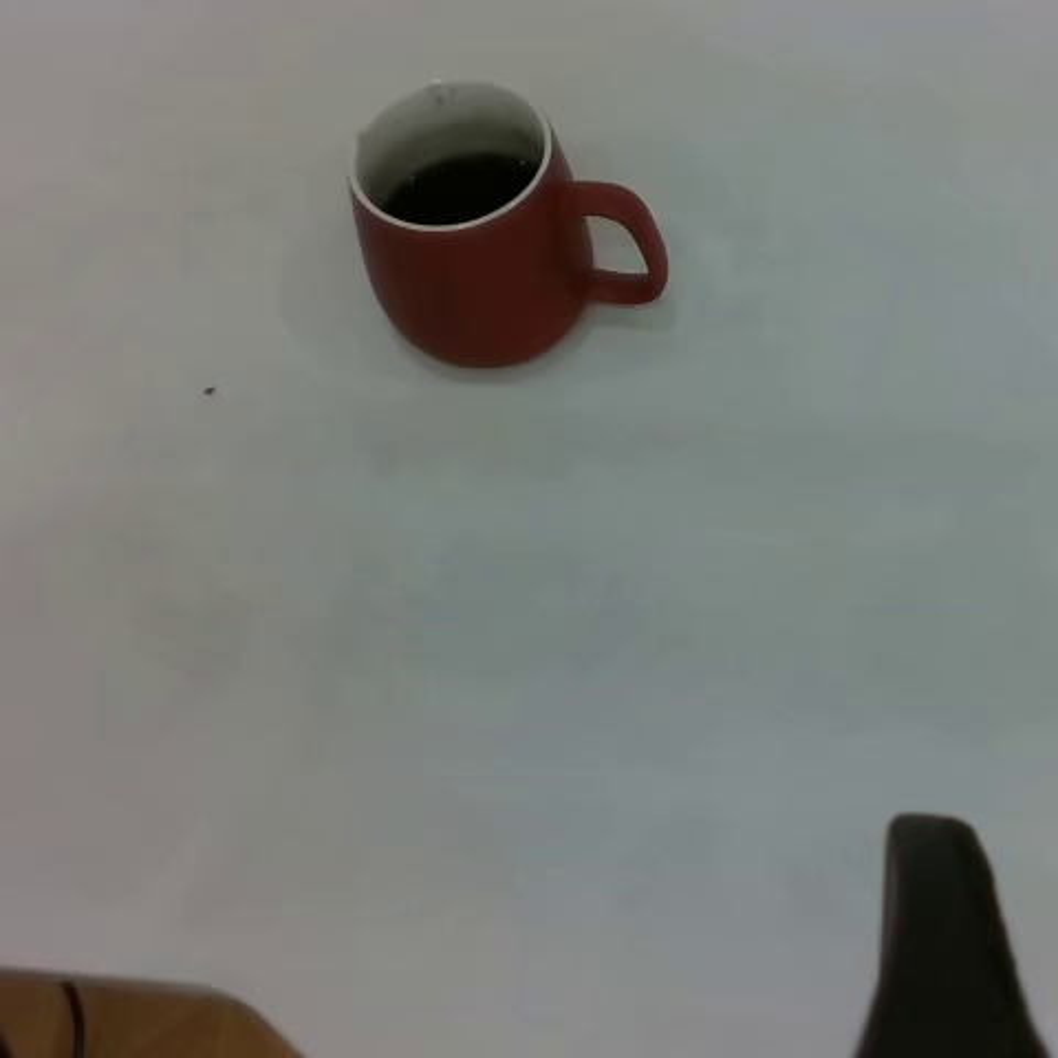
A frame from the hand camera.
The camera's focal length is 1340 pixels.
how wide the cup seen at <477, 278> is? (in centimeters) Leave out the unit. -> 9.4
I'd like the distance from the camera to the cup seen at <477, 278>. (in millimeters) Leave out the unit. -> 524
